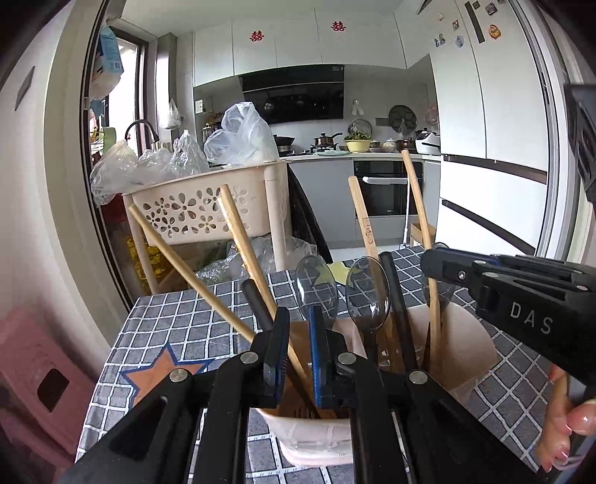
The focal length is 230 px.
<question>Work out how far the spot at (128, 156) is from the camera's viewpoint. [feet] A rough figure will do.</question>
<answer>1 ft.</answer>
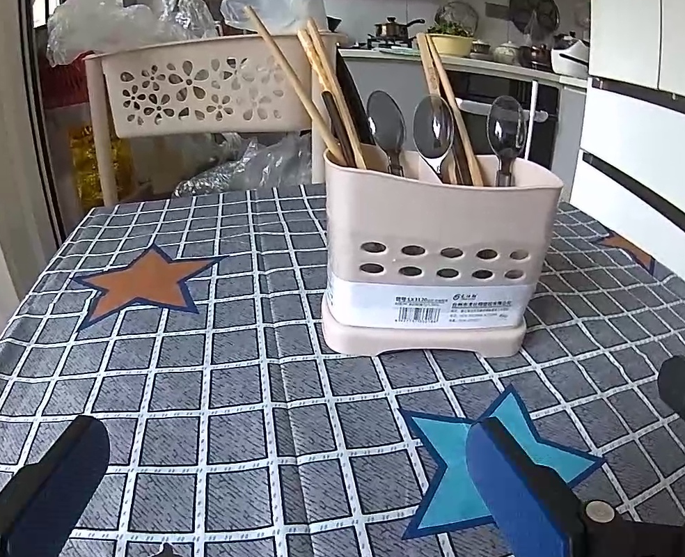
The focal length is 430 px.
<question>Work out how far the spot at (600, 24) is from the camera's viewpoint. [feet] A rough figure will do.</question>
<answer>4 ft.</answer>
